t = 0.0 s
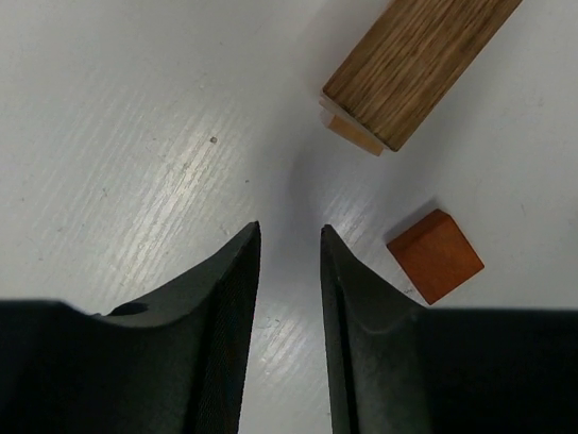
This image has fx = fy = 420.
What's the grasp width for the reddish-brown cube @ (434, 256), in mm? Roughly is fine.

29 millimetres

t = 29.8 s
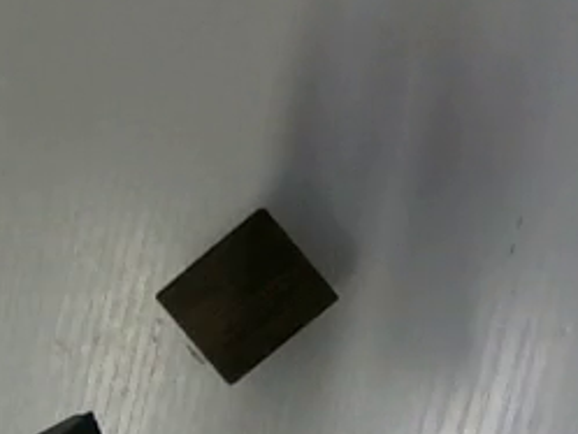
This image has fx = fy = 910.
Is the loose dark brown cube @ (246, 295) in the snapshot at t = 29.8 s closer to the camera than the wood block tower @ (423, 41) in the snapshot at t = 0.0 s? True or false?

false

